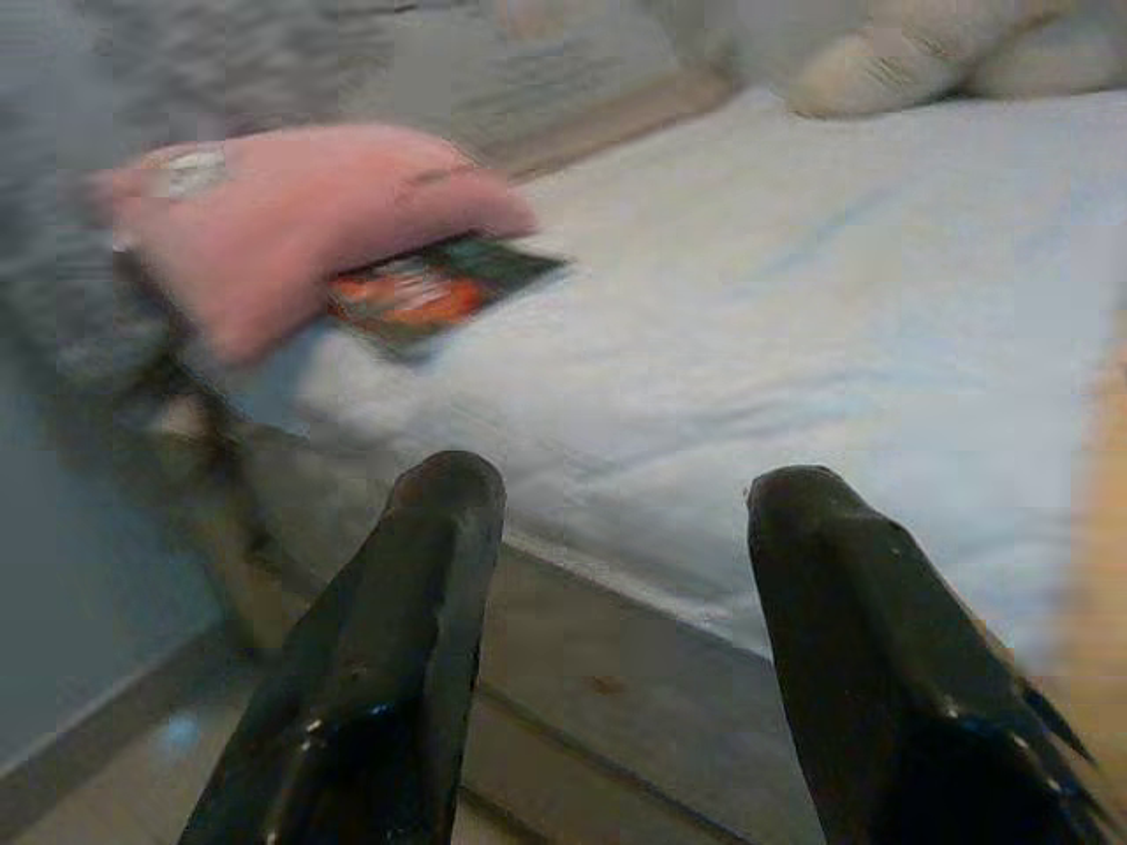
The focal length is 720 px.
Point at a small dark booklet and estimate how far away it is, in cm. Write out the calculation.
Location: (405, 300)
Edges: (349, 326), (558, 258)
Span in the image = √((558 - 349)² + (326 - 258)²) = 220 px
Real span ≈ 21.5 cm
Depth = focal length · real span / span in the image = 720 · 21.5 / 220 = 70.4 cm
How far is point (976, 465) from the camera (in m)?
0.386
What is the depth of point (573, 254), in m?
0.746
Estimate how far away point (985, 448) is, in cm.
39.5
